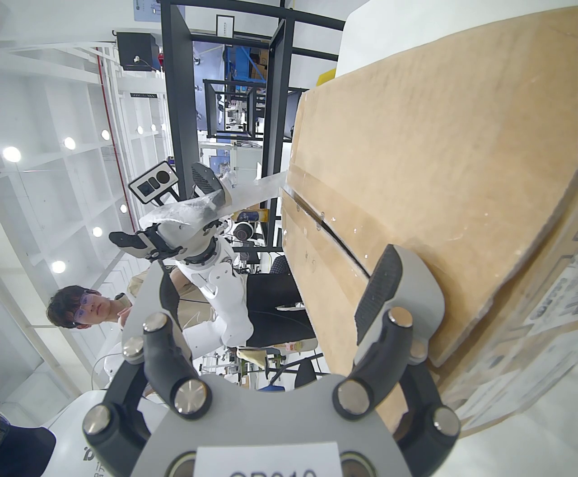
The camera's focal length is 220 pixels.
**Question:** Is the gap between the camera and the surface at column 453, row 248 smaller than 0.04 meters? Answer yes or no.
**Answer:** no

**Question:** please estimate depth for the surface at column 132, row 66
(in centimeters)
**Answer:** 307.2 centimeters

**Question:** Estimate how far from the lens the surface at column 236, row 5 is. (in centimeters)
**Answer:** 57.0 centimeters

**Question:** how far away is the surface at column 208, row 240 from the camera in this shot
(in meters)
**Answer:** 0.322 meters

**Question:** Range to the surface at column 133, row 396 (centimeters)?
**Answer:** 7.2 centimeters

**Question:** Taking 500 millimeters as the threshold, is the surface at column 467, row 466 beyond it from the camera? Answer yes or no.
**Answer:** no

